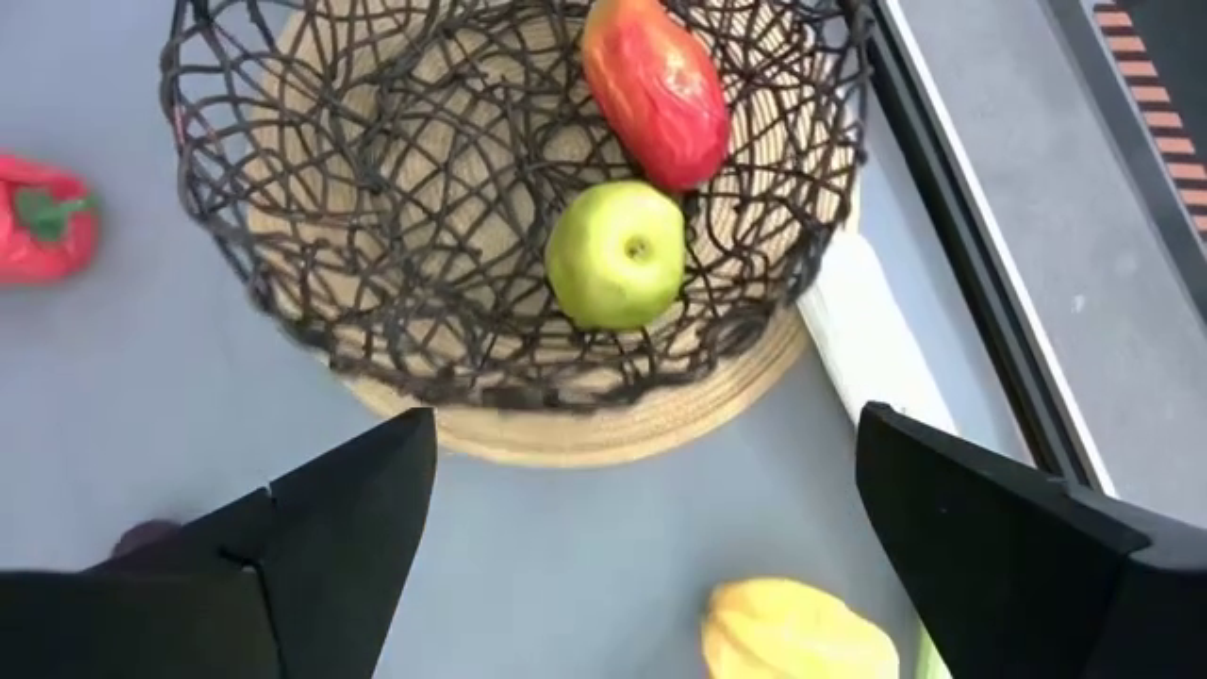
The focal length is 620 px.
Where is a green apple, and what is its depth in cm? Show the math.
Location: (617, 242)
Endpoints: (615, 182), (615, 329)
Apparent size = 329 - 182 = 147 px
Real size ≈ 7.2 cm
Depth = focal length × real size / apparent size = 620 × 7.2 / 147 = 30.4 cm
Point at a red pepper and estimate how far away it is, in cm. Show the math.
Location: (48, 206)
Endpoints: (49, 166), (49, 281)
Apparent size = 281 - 166 = 115 px
Real size ≈ 6.2 cm
Depth = focal length × real size / apparent size = 620 × 6.2 / 115 = 33.4 cm
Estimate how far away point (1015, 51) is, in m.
1.213
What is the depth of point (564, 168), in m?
0.367
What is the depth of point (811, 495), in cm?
36.1
